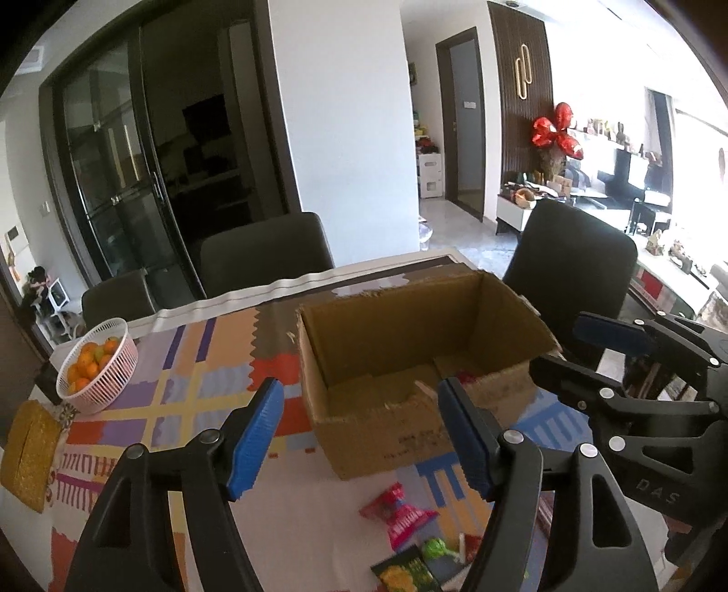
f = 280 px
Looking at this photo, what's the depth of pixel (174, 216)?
1.243 m

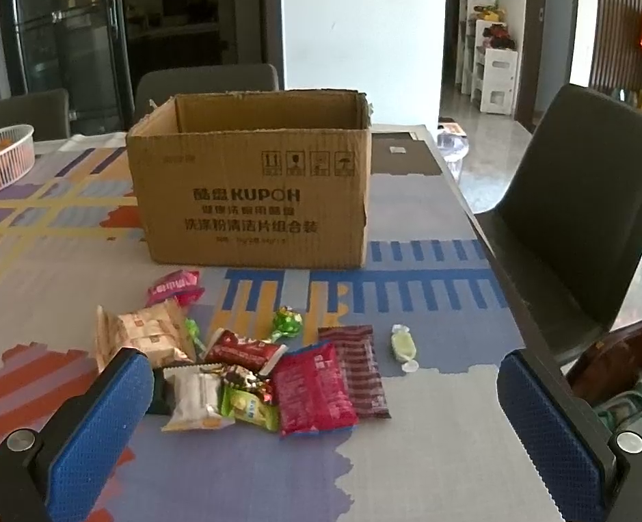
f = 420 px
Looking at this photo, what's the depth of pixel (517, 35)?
2.974 m

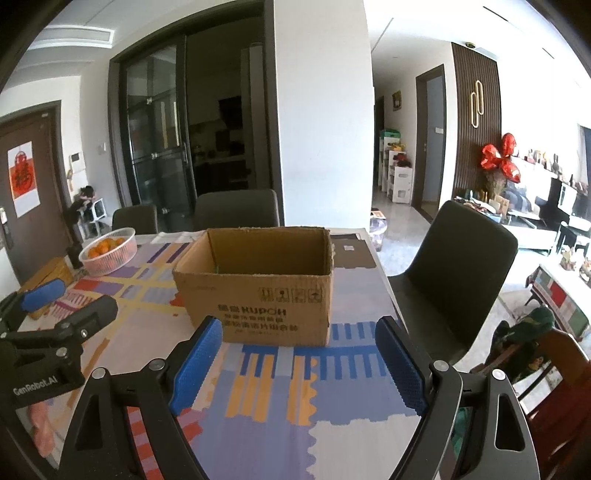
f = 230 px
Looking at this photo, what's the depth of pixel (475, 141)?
1.650 m

